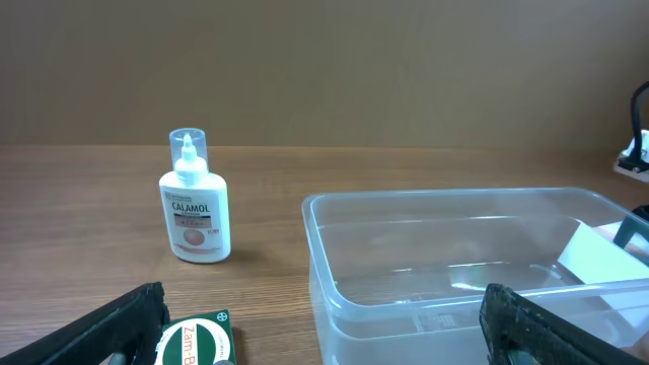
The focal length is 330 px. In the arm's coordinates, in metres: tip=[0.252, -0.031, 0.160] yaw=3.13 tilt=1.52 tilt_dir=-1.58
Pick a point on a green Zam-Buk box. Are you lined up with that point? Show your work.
Green Zam-Buk box: pixel (197, 340)
Where the gripper would land if lowered vertically: below the image
Gap right in the image ≈ -0.079 m
Gap up in the image ≈ 0.085 m
Image right, in the arm's axes = (cos(yaw), sin(yaw)) = (cos(3.13), sin(3.13)) = (-1.000, 0.012)
Image up, in the arm's axes = (-sin(yaw), cos(yaw)) = (-0.012, -1.000)
Move = gap right * image right + gap up * image up = -0.079 * (-1.000, 0.012) + 0.085 * (-0.012, -1.000) = (0.078, -0.086) m
Target = tip + move = (0.252, -0.031) + (0.078, -0.086) = (0.330, -0.117) m
Distance to move = sqrt(0.078^2 + (-0.086)^2) = 0.116 m
Lined up (within 0.02 m)? 0.116 >= 0.02, so no
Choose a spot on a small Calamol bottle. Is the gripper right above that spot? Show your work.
Small Calamol bottle: pixel (193, 188)
Where the gripper would land if lowered vertically: below the image
Gap right in the image ≈ -0.111 m
Gap up in the image ≈ 0.187 m
Image right, in the arm's axes = (cos(yaw), sin(yaw)) = (cos(3.13), sin(3.13)) = (-1.000, 0.012)
Image up, in the arm's axes = (-sin(yaw), cos(yaw)) = (-0.012, -1.000)
Move = gap right * image right + gap up * image up = -0.111 * (-1.000, 0.012) + 0.187 * (-0.012, -1.000) = (0.109, -0.188) m
Target = tip + move = (0.252, -0.031) + (0.109, -0.188) = (0.361, -0.219) m
Distance to move = sqrt(0.109^2 + (-0.188)^2) = 0.217 m
Lined up (within 0.02 m)? 0.217 >= 0.02, so no
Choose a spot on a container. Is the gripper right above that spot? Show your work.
Container: pixel (413, 248)
Where the gripper would land if lowered vertically: below the image
Gap right in the image ≈ 0.107 m
Gap up in the image ≈ 0.204 m
Image right, in the arm's axes = (cos(yaw), sin(yaw)) = (cos(3.13), sin(3.13)) = (-1.000, 0.012)
Image up, in the arm's axes = (-sin(yaw), cos(yaw)) = (-0.012, -1.000)
Move = gap right * image right + gap up * image up = 0.107 * (-1.000, 0.012) + 0.204 * (-0.012, -1.000) = (-0.109, -0.203) m
Target = tip + move = (0.252, -0.031) + (-0.109, -0.203) = (0.143, -0.234) m
Distance to move = sqrt((-0.109)^2 + (-0.203)^2) = 0.230 m
Lined up (within 0.02 m)? 0.230 >= 0.02, so no
